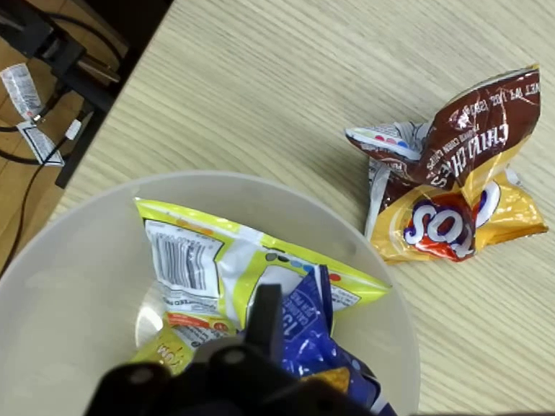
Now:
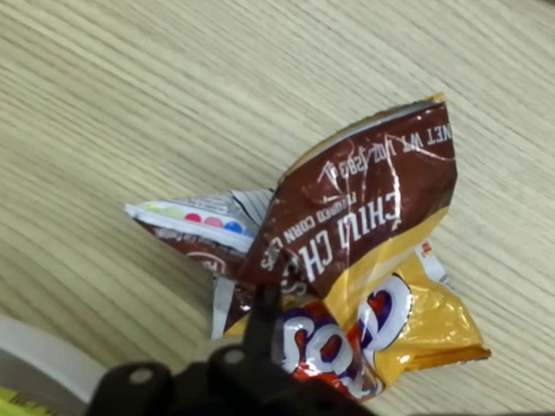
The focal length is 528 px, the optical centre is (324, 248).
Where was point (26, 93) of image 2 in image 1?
[244, 53]
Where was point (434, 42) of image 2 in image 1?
[516, 20]
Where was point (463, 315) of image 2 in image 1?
[531, 205]
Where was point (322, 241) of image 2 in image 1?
[461, 153]
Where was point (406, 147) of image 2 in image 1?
[512, 96]
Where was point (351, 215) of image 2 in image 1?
[475, 138]
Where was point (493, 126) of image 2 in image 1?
[552, 80]
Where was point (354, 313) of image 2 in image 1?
[476, 197]
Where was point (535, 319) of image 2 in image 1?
out of view
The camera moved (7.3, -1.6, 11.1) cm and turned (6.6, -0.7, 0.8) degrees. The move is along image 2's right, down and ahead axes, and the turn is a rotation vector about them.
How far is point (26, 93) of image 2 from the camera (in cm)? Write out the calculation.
In image 1: (244, 53)
Lens distortion: small
With the camera's turn undone = (244, 53) rotated by (-6.6, 0.7, -0.8) degrees = (251, 121)
Shift in x = 251 − 26 = 225 px
Pixels from centre = 251 − 324 = -73 px
Depth = (focal length × move right − pixels from centre × move ahead) ÷ shift = (528 × 7.3 − (-73) × 11.1) ÷ 225 = (3854.4 − (-810.3)) ÷ 225 = 4664.7 ÷ 225 = 20.7 cm
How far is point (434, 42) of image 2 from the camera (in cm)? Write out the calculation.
In image 1: (516, 20)
Lens distortion: small
With the camera's turn undone = (516, 20) rotated by (-6.6, 0.7, -0.8) degrees = (512, 86)
Shift in x = 512 − 434 = 78 px
Pixels from centre = 512 − 324 = 188 px
Depth = (focal length × move right − pixels from centre × move ahead) ÷ shift = (528 × 7.3 − 188 × 11.1) ÷ 78 = (3854.4 − 2086.8) ÷ 78 = 1767.6 ÷ 78 = 22.7 cm
